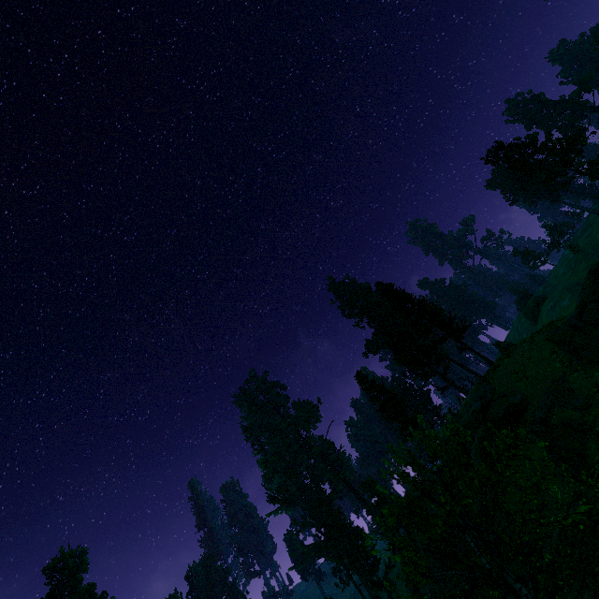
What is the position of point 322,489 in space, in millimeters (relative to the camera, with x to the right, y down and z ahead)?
(5512, 45562, 72000)

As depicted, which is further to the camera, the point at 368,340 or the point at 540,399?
the point at 368,340

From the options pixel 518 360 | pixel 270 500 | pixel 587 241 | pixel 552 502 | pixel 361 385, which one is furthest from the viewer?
pixel 270 500

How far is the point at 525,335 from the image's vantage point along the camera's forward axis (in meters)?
71.2

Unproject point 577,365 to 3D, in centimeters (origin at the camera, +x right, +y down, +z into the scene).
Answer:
(1976, 468, 2125)

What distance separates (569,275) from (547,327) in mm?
48353

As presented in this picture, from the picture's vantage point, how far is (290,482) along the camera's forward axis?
2894 inches

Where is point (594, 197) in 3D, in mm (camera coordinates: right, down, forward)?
(61837, -21462, 62719)

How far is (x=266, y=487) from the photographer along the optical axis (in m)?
78.8

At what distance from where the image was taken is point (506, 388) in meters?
25.4

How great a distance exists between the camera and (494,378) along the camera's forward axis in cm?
2755

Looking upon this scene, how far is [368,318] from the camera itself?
64.4m

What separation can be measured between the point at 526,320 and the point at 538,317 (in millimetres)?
7053

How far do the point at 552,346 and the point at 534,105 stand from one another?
84.8 meters

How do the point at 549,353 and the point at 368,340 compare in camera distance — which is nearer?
the point at 549,353

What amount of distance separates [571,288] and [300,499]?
253 feet

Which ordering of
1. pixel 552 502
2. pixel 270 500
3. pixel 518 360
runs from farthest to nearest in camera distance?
pixel 270 500 > pixel 518 360 > pixel 552 502

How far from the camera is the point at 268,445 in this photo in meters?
77.1

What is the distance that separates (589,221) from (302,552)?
102 meters

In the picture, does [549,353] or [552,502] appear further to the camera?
[549,353]

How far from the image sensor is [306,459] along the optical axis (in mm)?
79812

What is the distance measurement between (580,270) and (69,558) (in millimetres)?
125858

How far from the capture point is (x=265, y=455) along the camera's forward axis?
7444 cm
